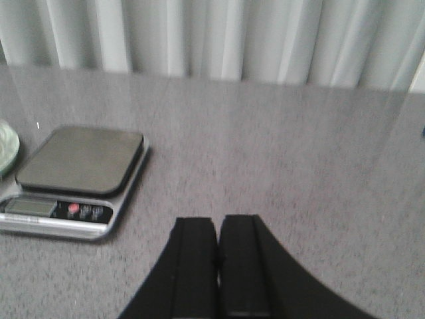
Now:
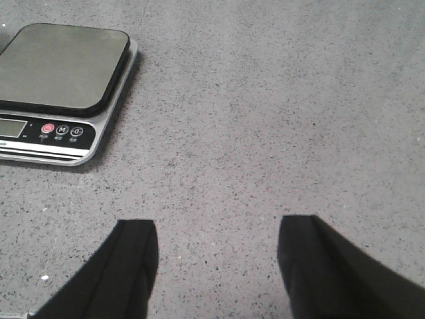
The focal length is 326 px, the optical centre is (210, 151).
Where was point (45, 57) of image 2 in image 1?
[75, 151]
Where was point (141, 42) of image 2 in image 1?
[151, 140]
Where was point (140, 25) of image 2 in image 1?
[150, 126]
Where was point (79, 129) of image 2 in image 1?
[99, 208]
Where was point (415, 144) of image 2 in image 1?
[380, 222]
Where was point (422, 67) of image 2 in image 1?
[383, 159]
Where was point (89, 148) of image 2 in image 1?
[107, 223]
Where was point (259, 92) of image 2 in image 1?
[248, 179]
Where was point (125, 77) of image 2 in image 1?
[138, 166]
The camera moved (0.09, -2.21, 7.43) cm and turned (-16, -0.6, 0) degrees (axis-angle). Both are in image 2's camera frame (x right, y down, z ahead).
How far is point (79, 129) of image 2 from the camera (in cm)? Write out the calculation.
Same point in image 1: (99, 208)
Lens distortion: small
Corrected for the turn = (99, 208) rotated by (16, 0.6, 0) degrees = (104, 116)
Parallax in x = 104 - 79 = 25 px
Pixels from centre = 104 - 210 = -106 px
Depth = (focal length * move right - pixels from centre * move ahead) / parallax = (326 * 0.09 - (-106) * 7.43) / 25 = (29.34 - (-787.58)) / 25 = 816.92 / 25 = 32.7 cm
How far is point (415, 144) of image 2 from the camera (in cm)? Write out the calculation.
Same point in image 1: (380, 222)
Lens distortion: small
Corrected for the turn = (380, 222) rotated by (16, 0.6, 0) degrees = (381, 130)
Parallax in x = 381 - 415 = -34 px
Pixels from centre = 381 - 210 = 171 px
Depth = (focal length * move right - pixels from centre * move ahead) / parallax = (326 * 0.09 - 171 * 7.43) / (-34) = (29.34 - 1270.53) / (-34) = -1241.19 / (-34) = 36.5 cm
